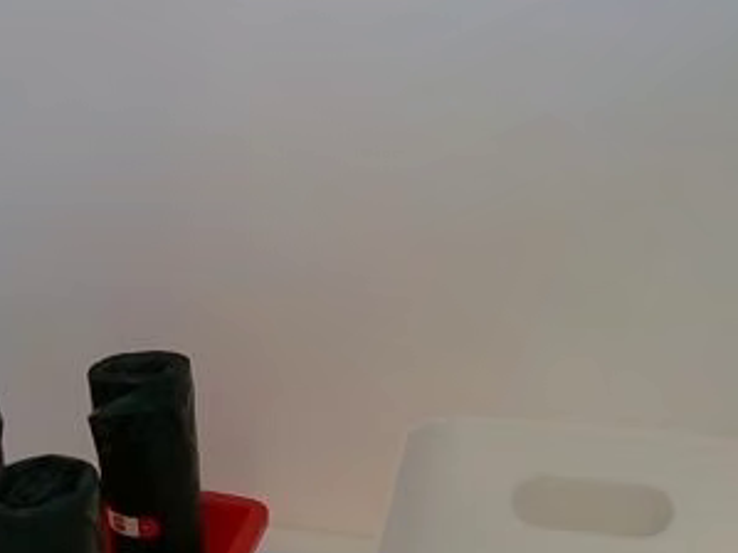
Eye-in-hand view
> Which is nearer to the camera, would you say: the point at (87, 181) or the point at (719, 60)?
The point at (719, 60)
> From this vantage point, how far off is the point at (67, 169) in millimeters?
About 570 millimeters
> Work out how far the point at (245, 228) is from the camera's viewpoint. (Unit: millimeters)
About 563 millimeters
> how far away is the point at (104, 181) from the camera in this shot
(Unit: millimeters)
About 569 millimeters
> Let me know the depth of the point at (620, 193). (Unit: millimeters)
About 521 millimeters
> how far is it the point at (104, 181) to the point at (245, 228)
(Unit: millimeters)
About 89 millimeters
